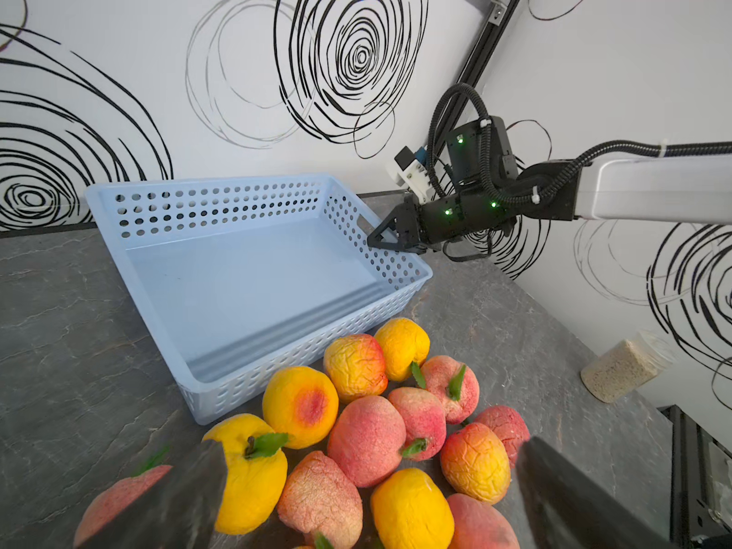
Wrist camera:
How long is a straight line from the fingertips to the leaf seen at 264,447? 17.0 cm
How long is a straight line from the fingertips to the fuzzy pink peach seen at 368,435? 19.5 cm
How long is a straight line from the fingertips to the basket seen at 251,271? 37.4 cm
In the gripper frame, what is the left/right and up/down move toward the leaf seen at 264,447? left: 7.9 cm, down: 12.2 cm
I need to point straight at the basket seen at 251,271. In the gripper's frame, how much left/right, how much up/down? left: 16.3 cm, down: 9.8 cm
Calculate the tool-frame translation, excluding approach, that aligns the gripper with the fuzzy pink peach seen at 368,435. left: 0.1 cm, down: 15.2 cm
